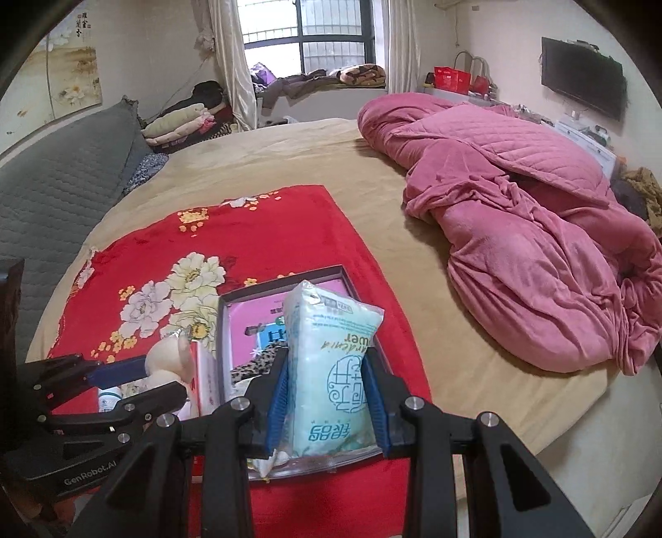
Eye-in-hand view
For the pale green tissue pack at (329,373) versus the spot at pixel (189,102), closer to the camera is the pale green tissue pack at (329,373).
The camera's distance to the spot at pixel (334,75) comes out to 214.9 centimetres.
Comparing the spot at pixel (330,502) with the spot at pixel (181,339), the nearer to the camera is the spot at pixel (181,339).
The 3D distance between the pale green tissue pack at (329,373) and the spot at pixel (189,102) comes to 274.6 centimetres.
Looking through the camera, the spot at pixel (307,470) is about 23.2 centimetres away.
